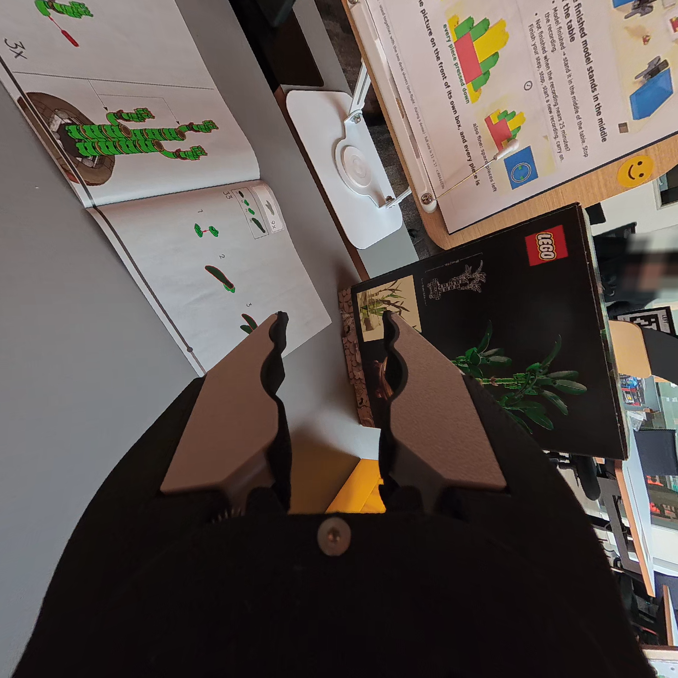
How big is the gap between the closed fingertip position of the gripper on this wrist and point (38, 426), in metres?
0.221

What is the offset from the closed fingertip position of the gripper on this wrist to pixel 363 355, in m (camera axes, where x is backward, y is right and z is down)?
(-0.219, 0.033, 0.035)

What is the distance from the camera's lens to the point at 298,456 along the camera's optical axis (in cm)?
32.6

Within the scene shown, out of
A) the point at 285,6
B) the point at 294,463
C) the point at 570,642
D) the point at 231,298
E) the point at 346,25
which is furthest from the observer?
the point at 346,25

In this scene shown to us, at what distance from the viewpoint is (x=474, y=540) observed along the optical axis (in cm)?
5.0

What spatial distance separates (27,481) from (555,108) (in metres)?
0.511

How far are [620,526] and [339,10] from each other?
12.004 ft

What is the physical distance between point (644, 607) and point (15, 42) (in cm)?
501.6

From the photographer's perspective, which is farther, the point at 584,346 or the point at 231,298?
the point at 231,298

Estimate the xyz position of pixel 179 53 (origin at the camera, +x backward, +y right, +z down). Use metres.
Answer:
(-0.289, -0.162, -0.290)

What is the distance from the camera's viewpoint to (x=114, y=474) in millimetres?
64

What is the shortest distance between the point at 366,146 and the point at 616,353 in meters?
1.707

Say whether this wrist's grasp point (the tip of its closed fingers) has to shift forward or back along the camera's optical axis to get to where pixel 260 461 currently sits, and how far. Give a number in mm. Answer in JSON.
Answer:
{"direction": "back", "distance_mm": 85}

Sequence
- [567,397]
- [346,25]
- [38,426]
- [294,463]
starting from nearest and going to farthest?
[38,426] < [567,397] < [294,463] < [346,25]

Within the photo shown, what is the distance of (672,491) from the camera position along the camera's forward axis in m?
4.014

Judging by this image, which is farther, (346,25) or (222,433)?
(346,25)

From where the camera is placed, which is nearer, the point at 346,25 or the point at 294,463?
the point at 294,463

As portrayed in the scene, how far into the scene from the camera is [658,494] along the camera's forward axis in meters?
4.169

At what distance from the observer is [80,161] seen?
223 millimetres

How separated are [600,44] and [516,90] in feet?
0.197

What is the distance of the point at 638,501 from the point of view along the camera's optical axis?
1933mm

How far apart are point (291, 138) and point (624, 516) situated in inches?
113.81

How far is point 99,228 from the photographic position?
0.230m

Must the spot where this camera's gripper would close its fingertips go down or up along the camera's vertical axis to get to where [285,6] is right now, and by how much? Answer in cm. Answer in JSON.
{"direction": "up", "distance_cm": 39.9}

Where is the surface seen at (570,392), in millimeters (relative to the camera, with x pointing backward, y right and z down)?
(-223, 181, 42)

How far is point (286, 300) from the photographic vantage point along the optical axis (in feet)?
1.113

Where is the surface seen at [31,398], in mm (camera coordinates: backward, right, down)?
(-195, -210, 41)
